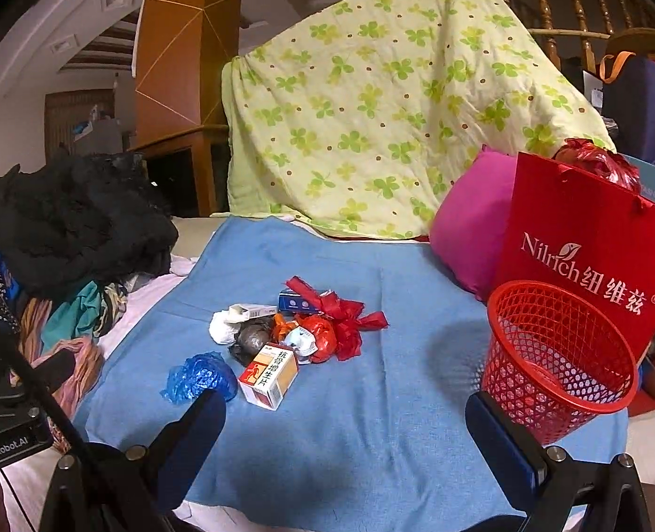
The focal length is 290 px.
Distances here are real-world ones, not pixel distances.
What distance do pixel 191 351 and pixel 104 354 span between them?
8.99 inches

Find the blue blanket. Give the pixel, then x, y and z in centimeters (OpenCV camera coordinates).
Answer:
(386, 445), at (6.7, 20.7, 28.4)

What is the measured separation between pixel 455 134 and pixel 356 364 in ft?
2.785

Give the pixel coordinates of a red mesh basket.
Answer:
(557,360)

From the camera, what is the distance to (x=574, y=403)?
16.5 centimetres

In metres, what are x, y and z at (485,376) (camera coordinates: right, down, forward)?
(0.206, 0.138, 0.313)

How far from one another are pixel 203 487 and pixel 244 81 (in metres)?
1.387

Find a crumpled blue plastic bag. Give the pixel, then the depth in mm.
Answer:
(199, 378), 323 mm

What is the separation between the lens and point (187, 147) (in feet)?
3.376

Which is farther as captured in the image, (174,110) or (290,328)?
(174,110)

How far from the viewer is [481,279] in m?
0.569

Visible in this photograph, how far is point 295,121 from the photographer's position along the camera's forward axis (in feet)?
3.598

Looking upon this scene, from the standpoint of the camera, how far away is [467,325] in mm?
485

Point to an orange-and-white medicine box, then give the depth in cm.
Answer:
(268,374), 33.9 cm

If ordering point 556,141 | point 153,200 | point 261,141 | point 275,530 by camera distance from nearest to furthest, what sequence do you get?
point 275,530 → point 556,141 → point 153,200 → point 261,141

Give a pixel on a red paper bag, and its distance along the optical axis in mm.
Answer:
(588, 252), 296 mm

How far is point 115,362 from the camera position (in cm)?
42.0

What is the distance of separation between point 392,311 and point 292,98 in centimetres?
101.1

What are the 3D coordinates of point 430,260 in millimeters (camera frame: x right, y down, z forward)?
(289, -20, 782)

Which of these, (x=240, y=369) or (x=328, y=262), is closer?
(x=240, y=369)

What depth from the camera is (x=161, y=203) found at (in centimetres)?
97.4

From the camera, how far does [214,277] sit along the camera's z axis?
28.35 inches
